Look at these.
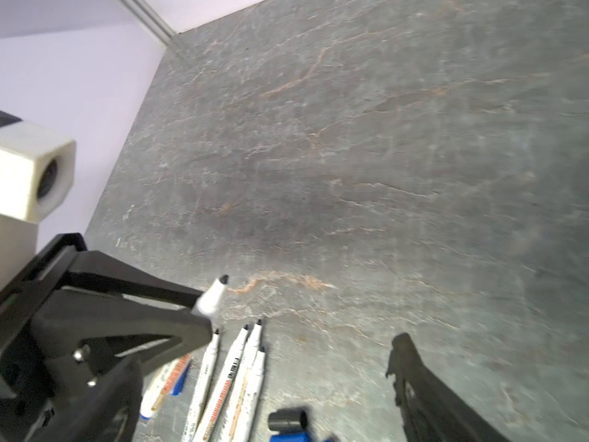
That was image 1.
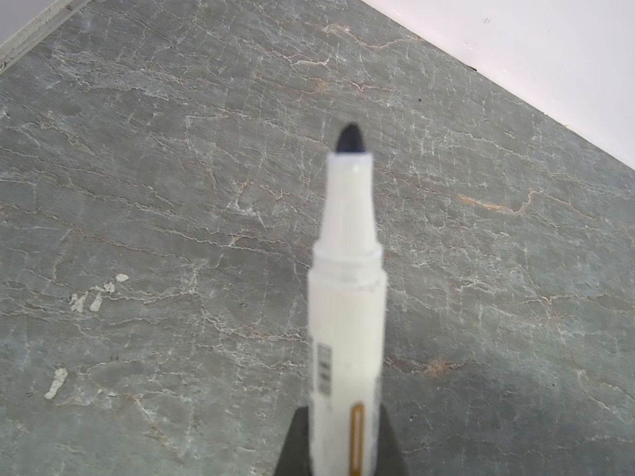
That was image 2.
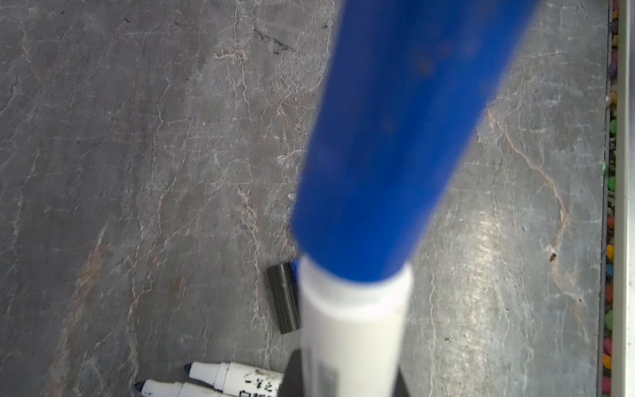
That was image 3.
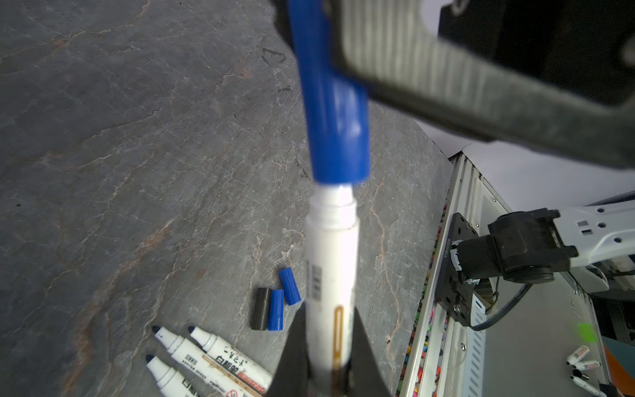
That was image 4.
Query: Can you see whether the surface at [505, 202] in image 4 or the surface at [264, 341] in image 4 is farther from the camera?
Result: The surface at [505, 202] in image 4
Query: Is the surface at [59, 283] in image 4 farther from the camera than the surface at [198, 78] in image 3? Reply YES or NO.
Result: NO
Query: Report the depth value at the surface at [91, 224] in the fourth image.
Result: 182 mm
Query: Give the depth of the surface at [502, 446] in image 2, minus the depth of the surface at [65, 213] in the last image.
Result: 88 mm
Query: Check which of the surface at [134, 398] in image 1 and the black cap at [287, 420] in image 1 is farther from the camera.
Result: The black cap at [287, 420] in image 1
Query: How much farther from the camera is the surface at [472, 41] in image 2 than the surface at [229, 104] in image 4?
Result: 131 mm
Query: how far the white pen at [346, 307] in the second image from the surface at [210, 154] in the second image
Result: 270 mm
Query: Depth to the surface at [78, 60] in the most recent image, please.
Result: 222 mm
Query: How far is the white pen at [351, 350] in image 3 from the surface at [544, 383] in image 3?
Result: 226 mm
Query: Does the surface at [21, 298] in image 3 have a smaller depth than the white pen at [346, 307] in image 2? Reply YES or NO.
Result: NO
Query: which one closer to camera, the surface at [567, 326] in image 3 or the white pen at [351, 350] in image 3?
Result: The white pen at [351, 350] in image 3
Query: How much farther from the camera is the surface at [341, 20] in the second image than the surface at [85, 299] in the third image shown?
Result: 172 mm
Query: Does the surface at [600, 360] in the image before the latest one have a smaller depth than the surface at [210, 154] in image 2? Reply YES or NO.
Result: YES
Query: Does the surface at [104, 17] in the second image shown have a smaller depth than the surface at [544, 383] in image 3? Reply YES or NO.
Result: NO
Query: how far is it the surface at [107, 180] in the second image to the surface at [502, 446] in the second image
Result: 376 mm
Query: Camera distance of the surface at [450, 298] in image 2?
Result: 301 mm
